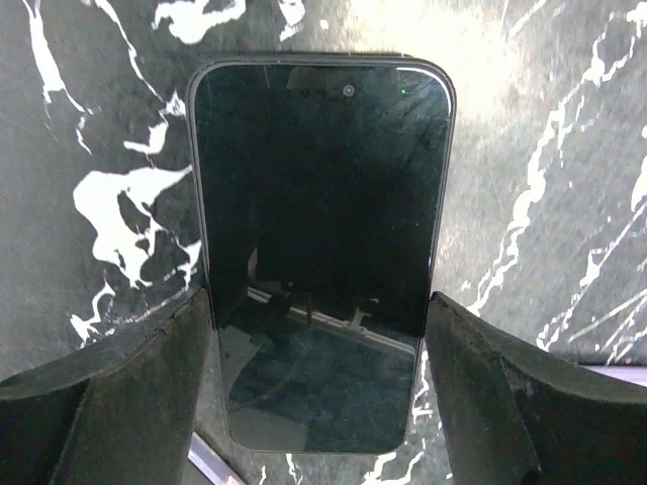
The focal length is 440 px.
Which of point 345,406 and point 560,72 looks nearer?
point 560,72

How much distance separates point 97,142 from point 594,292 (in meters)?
0.176

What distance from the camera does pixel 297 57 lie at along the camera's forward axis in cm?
11.1

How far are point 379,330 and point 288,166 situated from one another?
61mm

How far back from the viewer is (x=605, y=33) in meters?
0.120

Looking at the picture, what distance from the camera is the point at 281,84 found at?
0.111 metres

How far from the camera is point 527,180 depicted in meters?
0.139

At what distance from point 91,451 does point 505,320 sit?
0.143m

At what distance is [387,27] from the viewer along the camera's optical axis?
0.116 meters

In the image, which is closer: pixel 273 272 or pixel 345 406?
pixel 273 272

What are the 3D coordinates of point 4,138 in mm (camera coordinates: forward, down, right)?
(121, -29, -89)

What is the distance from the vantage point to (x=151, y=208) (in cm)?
13.4

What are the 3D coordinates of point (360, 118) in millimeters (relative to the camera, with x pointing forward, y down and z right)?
(115, -32, 10)

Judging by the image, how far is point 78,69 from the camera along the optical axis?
0.376 ft

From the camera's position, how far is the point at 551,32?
11.9cm

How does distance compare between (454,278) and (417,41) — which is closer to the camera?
(417,41)

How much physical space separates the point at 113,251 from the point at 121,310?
0.023m

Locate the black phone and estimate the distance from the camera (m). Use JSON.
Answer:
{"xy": [320, 243], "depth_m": 0.129}
